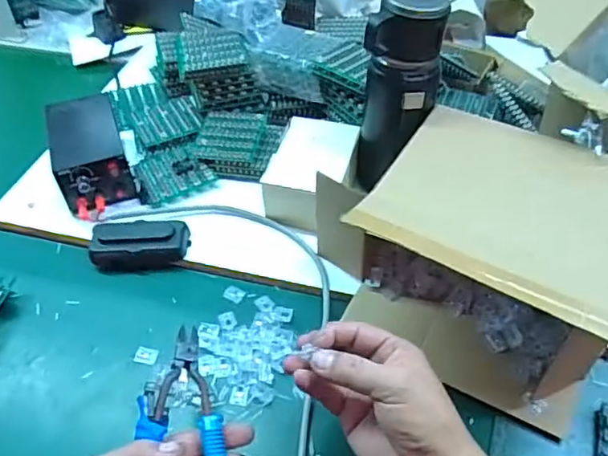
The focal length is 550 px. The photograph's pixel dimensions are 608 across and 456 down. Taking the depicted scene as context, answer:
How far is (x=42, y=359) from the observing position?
1.786ft

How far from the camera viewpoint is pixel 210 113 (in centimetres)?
73.6

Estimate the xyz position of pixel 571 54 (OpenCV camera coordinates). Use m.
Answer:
(0.282, -0.184, 0.576)

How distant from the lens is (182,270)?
2.009 feet

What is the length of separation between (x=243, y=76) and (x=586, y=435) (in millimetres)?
576

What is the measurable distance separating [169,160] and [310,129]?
19.1cm

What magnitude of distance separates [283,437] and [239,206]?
0.285 metres

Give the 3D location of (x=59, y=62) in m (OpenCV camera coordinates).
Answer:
(-0.460, -0.312, 1.028)

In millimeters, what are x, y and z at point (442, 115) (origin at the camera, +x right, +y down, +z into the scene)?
(143, -117, 563)

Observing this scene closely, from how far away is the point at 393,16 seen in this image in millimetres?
505

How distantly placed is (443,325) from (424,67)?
0.839ft

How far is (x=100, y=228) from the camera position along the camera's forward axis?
0.613 m

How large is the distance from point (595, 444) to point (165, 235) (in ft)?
1.516

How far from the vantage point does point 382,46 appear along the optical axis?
53.6 cm

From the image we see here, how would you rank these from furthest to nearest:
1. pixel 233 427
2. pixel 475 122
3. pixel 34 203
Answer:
pixel 34 203, pixel 475 122, pixel 233 427

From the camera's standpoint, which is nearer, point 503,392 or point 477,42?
point 503,392

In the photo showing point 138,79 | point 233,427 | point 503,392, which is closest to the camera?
point 233,427

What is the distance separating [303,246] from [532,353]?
257 mm

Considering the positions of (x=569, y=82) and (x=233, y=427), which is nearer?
(x=233, y=427)

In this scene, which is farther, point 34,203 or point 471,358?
point 34,203

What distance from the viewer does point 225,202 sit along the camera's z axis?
0.669 meters

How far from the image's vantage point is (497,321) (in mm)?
529

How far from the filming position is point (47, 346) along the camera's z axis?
21.77 inches
